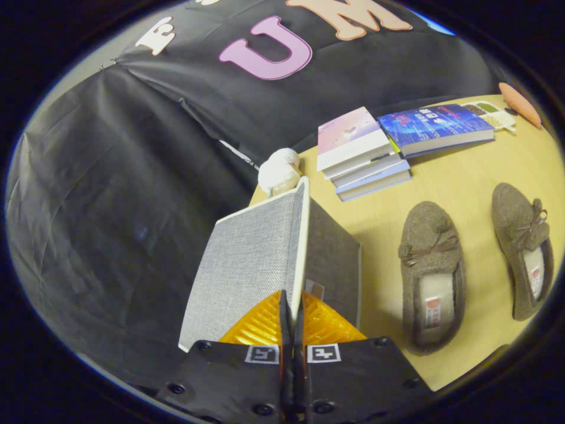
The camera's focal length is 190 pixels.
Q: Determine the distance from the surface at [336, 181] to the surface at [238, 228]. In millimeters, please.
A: ~238 mm
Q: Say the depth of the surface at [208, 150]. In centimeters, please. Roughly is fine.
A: About 77 cm.
